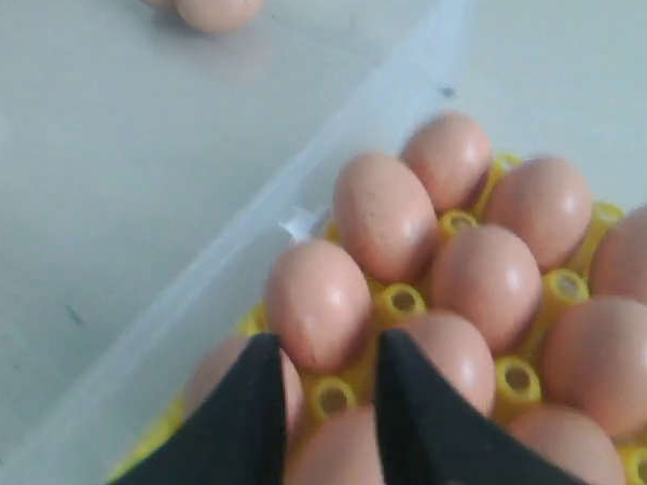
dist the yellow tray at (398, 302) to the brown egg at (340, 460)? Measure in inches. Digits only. 2.9
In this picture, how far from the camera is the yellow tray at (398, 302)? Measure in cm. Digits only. 21.3
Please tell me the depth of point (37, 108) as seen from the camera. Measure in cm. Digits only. 33.4
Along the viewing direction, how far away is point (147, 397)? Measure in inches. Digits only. 9.2
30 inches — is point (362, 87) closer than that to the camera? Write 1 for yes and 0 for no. 1
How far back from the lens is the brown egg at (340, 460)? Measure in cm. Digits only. 15.6
